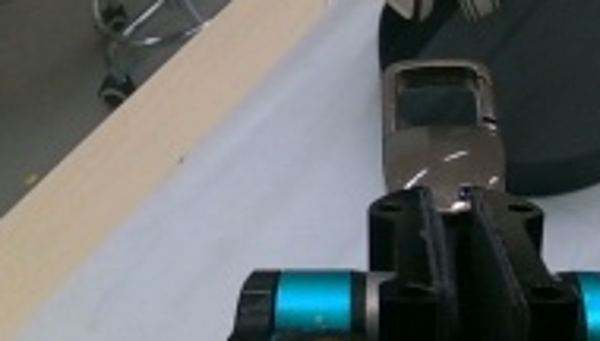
For this image, determine the depth of the point at (219, 115). (Unit: cm)
42.1 cm

Depth estimate for the point at (213, 64), please. (Unit: cm)
45.0 cm

I wonder if the point at (219, 279) is further away from the camera than the point at (23, 17). (yes/no)
no

Estimate the distance between the camera and the point at (146, 172). (Unit: cm)
40.6 cm

The point at (251, 20) closer than the point at (345, 175)? (yes/no)
no

